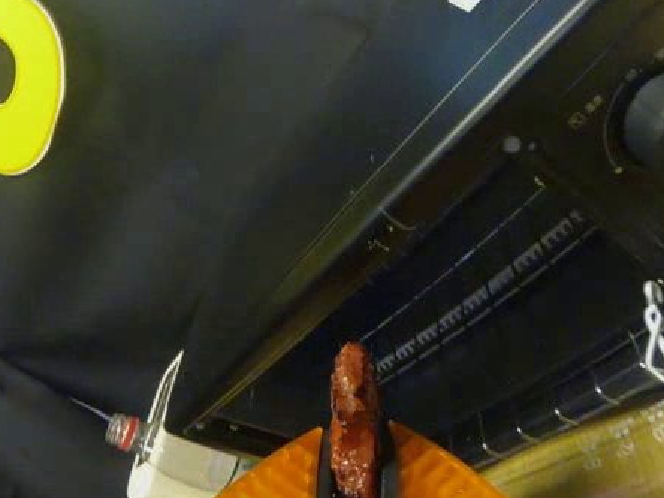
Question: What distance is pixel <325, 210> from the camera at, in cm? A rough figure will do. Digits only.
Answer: 18

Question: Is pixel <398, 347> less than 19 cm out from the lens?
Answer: no

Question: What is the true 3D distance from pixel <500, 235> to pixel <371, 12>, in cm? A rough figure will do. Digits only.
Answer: 29

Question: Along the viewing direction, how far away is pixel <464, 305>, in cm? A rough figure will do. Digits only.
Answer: 31

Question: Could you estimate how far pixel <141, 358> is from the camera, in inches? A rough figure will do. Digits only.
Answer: 31

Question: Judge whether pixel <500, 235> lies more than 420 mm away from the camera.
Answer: no

